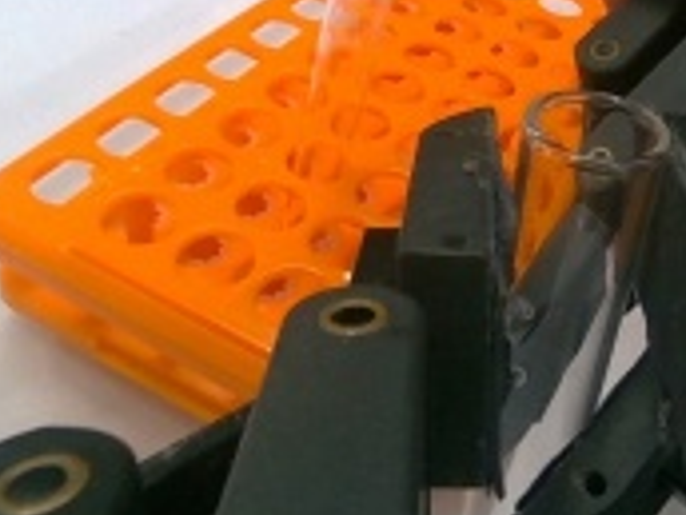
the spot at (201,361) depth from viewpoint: 20.4 centimetres
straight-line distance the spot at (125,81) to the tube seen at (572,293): 27.7 centimetres
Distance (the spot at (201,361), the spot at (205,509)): 13.0 centimetres
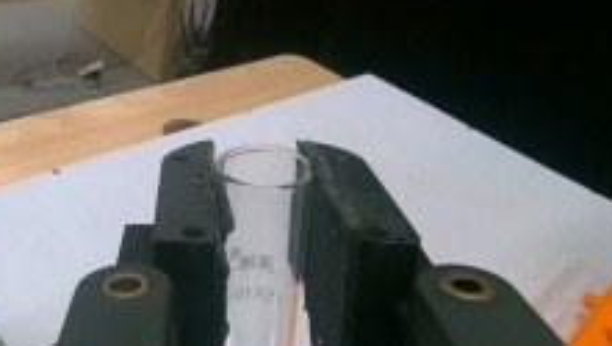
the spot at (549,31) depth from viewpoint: 118.1 centimetres
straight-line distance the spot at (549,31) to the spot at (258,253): 120.0 centimetres
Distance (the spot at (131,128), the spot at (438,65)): 95.8 centimetres
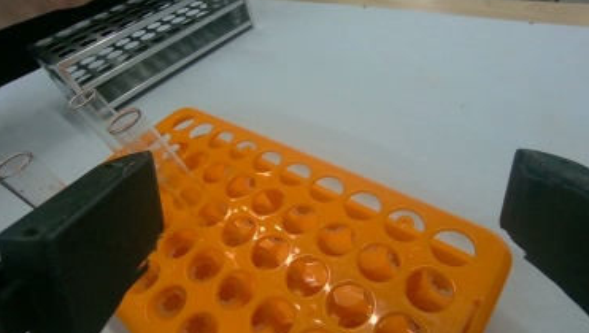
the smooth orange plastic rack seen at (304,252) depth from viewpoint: 15.7 centimetres
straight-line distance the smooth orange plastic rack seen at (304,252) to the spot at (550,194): 10.6 centimetres
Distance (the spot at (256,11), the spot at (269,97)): 24.8 centimetres
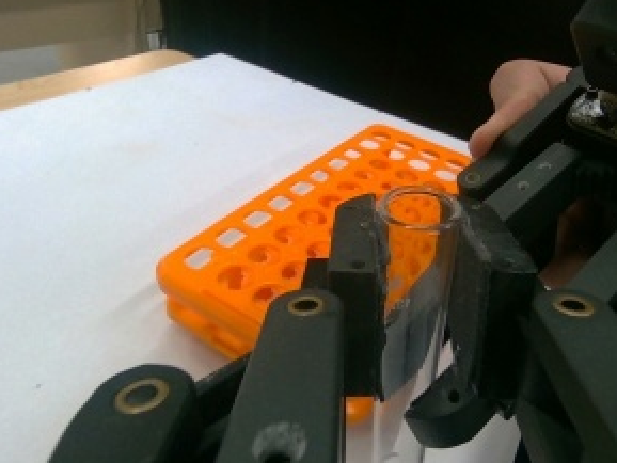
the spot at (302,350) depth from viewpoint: 6.5 centimetres
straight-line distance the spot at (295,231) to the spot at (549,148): 16.0 centimetres
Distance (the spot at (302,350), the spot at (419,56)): 115.9 centimetres
